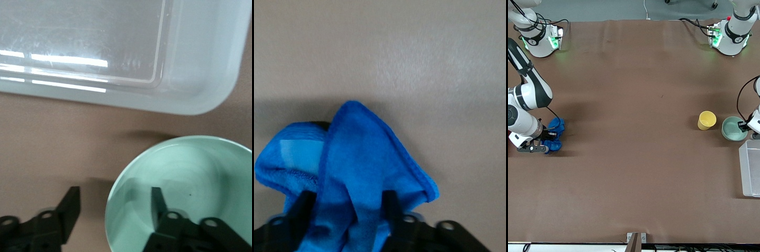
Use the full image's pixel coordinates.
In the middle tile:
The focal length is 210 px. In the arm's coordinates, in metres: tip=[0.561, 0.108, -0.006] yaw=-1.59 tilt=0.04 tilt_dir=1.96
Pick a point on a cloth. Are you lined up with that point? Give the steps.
Cloth: at (355, 172)
Where the gripper would land: (348, 200)
Offset right in the picture: about 0.008 m
Offset up in the picture: about 0.034 m
Picture right, in the arm's axes = (cos(yaw), sin(yaw)) = (cos(-1.59), sin(-1.59)) = (-0.019, -1.000)
Picture up, in the arm's axes = (-sin(yaw), cos(yaw)) = (1.000, -0.019)
Move = offset right * picture right + offset up * picture up = 0.008 * (-0.019, -1.000) + 0.034 * (1.000, -0.019) = (0.034, -0.009) m
Target = tip + move = (0.561, 0.108) + (0.034, -0.009) = (0.595, 0.099) m
Distance to move = sqrt(0.034^2 + (-0.009)^2) = 0.035 m
Lined up (within 0.02 m)? 0.035 >= 0.02, so no
